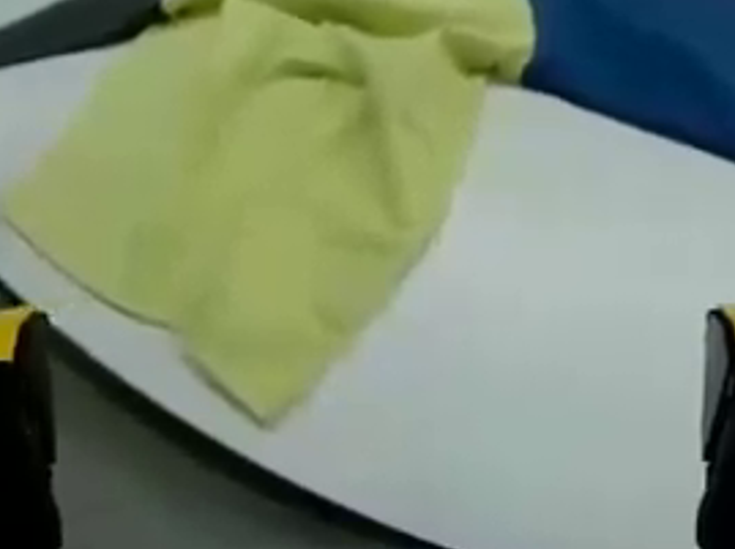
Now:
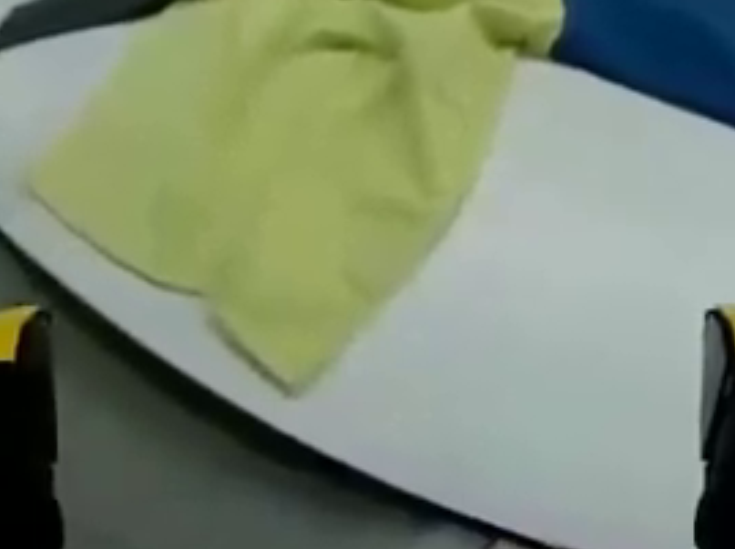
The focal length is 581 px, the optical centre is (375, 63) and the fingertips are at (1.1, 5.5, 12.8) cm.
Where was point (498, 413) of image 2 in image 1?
[473, 445]
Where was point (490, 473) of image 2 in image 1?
[467, 502]
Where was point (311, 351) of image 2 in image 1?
[283, 386]
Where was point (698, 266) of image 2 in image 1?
[675, 287]
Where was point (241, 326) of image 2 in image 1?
[214, 360]
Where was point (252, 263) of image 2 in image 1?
[225, 295]
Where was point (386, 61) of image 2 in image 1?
[356, 89]
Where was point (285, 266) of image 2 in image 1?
[257, 298]
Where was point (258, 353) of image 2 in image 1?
[231, 387]
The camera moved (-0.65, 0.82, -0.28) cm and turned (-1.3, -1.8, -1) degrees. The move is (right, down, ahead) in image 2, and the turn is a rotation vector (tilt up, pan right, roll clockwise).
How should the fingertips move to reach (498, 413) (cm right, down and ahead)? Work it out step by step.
Same point in image 1: (473, 445)
Lens distortion: too large to triangulate
Depth ~ 18.1 cm
Right of the camera ~ 4.5 cm
Down from the camera ~ 12.8 cm
Offset = (right, down, depth) - fingertips = (4.5, 12.8, 18.1) - (1.1, 5.5, 12.8) = (3.4, 7.3, 5.3) cm
Between the fingers? no
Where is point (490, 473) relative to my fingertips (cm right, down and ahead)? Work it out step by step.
Same point in image 1: (467, 502)
Lens distortion: too large to triangulate
Depth ~ 16.5 cm
Right of the camera ~ 4.1 cm
Down from the camera ~ 14.6 cm
Offset = (right, down, depth) - fingertips = (4.1, 14.6, 16.5) - (1.1, 5.5, 12.8) = (3.0, 9.1, 3.7) cm
Between the fingers? no
